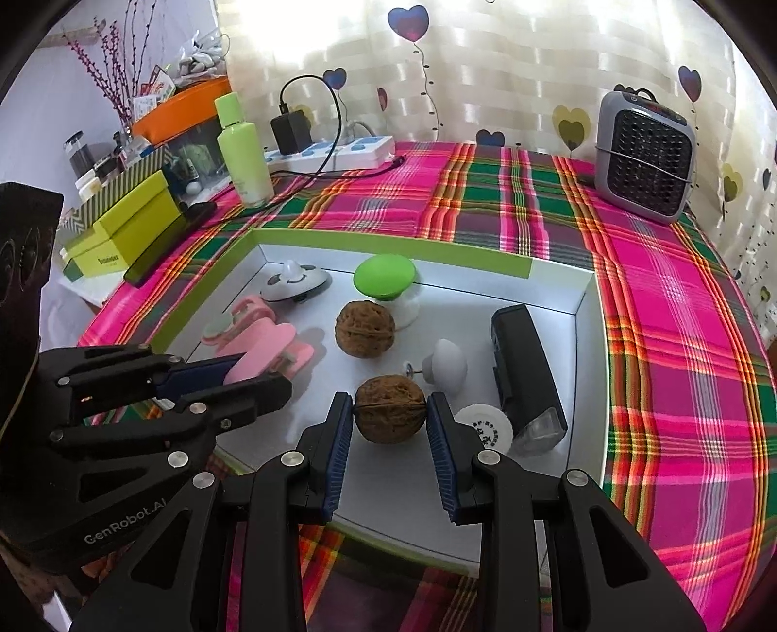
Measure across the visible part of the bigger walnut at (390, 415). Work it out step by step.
Actual size ~ 2.7 cm
Endpoints: (390, 376), (390, 443)
Size in the image = 443 - 376 = 67 px
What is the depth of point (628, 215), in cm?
22.2
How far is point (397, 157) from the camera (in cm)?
35.3
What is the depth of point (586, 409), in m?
0.105
